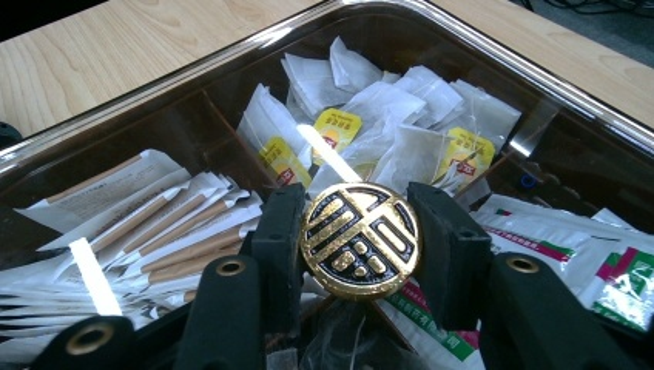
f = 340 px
Tell me the distance from the viewpoint to the spot at x=366, y=293. Measure in centimeters. Return JSON. Answer: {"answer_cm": 7.8}
Tell me the distance from the viewpoint to the spot at x=229, y=79. Measure in centimeters. Return JSON. Answer: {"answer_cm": 18.1}
Tell me the distance from the viewpoint to the spot at x=304, y=40. Measure in centimeters. Return JSON. Answer: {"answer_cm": 19.7}
Tell me the distance from the viewpoint to the spot at x=585, y=28. Measure in centimeters. Return JSON. Answer: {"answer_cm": 131.5}
Tell me the distance from the viewpoint to the spot at x=59, y=77. Measure in centimeters. Return JSON. Answer: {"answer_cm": 27.7}
